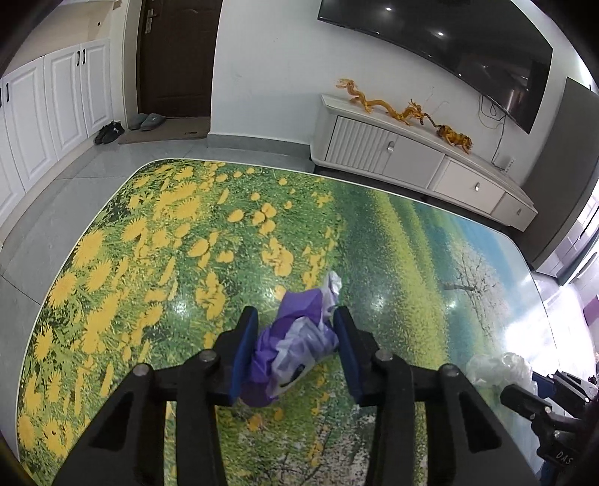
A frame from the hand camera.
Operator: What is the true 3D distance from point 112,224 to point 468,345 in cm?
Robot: 32.4 cm
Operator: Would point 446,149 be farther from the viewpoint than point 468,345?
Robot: Yep
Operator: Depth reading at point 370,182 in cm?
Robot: 118.0 cm
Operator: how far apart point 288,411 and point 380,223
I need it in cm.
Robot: 18.0 cm
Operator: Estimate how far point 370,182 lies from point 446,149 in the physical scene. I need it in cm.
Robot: 46.7 cm
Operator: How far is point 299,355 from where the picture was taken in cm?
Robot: 9.2 cm
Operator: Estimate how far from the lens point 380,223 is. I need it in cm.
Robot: 21.3 cm
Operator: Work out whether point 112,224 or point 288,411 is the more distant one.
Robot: Point 112,224
